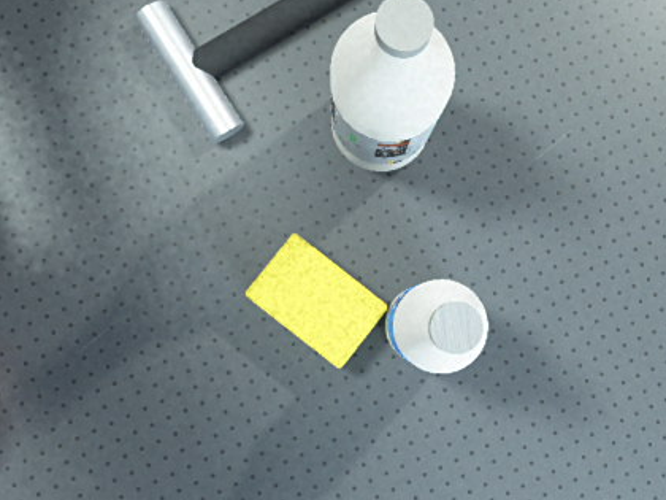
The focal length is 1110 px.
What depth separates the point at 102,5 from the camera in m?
0.867

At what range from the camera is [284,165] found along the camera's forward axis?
2.822ft

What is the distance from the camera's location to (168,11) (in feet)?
2.778

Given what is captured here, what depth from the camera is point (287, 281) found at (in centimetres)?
81.6

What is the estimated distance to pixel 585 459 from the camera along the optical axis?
2.778 feet

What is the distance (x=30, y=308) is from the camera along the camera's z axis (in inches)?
33.64

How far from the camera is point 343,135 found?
775 millimetres

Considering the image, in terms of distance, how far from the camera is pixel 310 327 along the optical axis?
81.4 centimetres

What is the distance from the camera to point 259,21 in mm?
841

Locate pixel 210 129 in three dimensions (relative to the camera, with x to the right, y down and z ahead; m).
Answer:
(-0.090, -0.090, 0.839)
